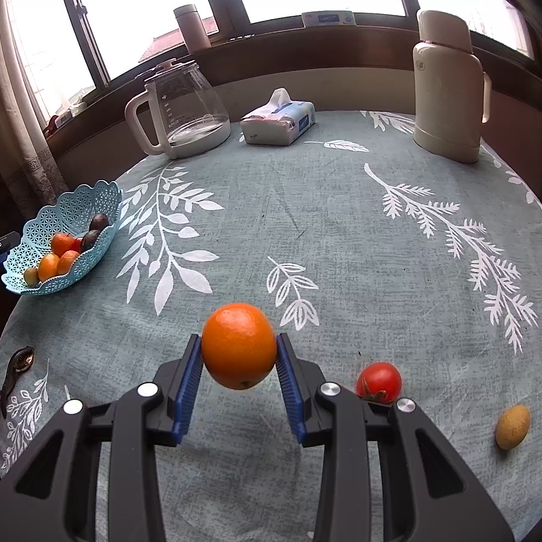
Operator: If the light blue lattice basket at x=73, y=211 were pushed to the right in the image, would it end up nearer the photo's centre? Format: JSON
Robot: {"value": "yes"}
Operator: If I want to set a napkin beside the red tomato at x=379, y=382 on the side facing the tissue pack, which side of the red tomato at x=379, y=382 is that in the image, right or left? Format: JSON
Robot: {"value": "left"}
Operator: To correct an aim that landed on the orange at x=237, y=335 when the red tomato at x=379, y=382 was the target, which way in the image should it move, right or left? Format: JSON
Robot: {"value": "right"}
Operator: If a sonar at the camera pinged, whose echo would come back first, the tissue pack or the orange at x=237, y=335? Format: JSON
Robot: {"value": "the orange"}
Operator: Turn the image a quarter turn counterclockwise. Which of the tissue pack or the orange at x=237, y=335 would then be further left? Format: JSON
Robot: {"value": "the tissue pack"}
